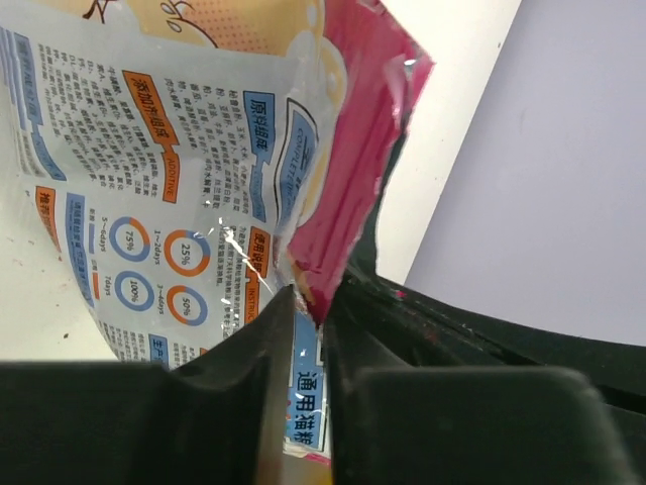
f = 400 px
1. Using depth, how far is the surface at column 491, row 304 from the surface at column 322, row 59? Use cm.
Approximately 73.0cm.
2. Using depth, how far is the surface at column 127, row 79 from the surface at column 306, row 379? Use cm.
Approximately 17.0cm.
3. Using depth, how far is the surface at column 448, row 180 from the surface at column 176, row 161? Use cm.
Approximately 69.5cm.
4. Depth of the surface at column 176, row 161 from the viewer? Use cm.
Approximately 18.9cm.
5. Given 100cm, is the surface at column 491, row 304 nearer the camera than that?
Yes.
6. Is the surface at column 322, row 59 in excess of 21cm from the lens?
No.
